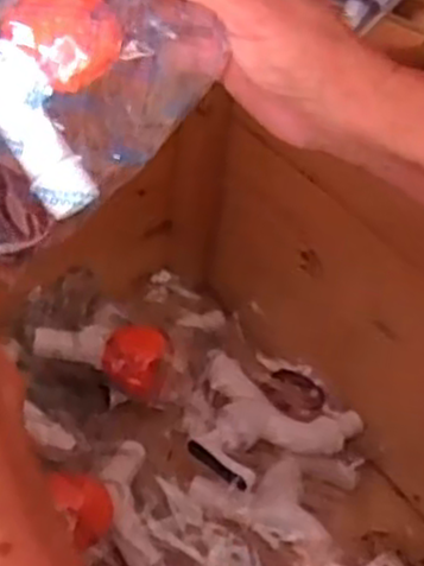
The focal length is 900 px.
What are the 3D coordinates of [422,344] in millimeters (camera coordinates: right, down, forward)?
(121, 35, 530)

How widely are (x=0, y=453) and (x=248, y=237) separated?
1.300ft

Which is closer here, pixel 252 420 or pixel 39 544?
pixel 39 544

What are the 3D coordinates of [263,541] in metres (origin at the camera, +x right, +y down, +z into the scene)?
(0.028, 0.144, 0.526)

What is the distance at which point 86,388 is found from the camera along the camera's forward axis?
0.596m

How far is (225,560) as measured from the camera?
0.511 m

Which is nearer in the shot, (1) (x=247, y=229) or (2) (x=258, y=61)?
(2) (x=258, y=61)

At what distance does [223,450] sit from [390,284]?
14.2 cm

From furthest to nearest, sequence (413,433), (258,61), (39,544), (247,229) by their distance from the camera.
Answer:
(247,229), (413,433), (258,61), (39,544)

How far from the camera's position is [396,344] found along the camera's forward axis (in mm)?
548

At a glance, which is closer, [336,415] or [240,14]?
[240,14]

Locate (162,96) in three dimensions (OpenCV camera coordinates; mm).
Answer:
(-19, -72, 341)

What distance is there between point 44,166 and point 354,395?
0.335 metres

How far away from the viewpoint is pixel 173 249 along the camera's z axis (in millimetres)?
674

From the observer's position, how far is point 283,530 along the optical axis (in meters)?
0.537

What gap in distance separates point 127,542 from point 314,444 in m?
0.138

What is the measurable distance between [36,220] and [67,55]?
6.0 cm

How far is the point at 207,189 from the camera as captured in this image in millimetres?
634

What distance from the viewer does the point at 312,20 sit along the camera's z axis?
0.348m

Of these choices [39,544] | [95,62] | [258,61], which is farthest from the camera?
[258,61]

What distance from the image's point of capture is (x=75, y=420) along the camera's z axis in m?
0.570

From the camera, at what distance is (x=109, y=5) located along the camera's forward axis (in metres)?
0.323

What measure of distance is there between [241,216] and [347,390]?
13.6cm
